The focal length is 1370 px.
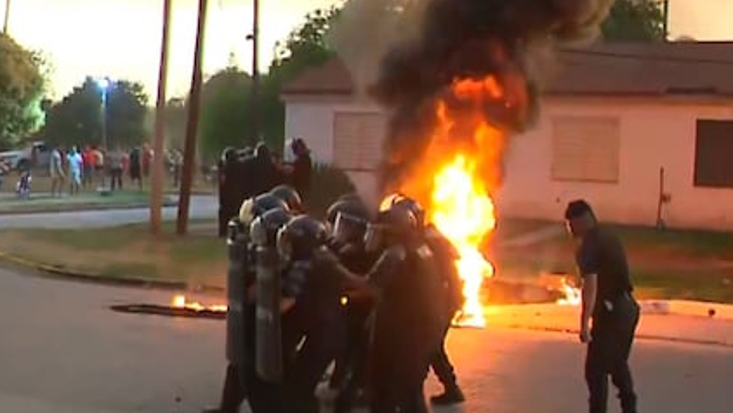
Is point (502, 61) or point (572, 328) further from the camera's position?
point (502, 61)

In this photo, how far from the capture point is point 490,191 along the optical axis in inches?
643

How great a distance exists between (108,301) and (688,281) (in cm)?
744

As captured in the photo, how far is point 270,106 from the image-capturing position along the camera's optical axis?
142ft

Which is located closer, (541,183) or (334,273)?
(334,273)

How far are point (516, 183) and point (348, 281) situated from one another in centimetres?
1981

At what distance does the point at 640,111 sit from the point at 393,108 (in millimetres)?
10742

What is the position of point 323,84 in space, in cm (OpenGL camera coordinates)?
(-92, 265, -2979)

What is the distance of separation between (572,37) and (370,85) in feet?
8.12

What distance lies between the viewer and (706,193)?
25.7m

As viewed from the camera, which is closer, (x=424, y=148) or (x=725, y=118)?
(x=424, y=148)

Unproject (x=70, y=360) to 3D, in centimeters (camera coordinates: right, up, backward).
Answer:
(-241, -125, -1100)

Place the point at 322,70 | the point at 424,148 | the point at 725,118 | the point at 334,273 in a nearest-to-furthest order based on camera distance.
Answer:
the point at 334,273
the point at 424,148
the point at 725,118
the point at 322,70

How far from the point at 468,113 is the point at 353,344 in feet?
25.7

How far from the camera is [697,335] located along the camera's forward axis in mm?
13250

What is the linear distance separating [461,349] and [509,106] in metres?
4.99

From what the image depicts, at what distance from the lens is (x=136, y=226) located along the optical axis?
2508cm

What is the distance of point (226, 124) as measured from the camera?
149 feet

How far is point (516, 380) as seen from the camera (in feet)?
34.5

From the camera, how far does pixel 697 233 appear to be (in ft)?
81.7

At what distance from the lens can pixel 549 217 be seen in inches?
1066

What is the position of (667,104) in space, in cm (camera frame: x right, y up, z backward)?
(557, 188, -2610)

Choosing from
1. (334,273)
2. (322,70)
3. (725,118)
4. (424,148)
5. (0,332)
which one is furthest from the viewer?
(322,70)
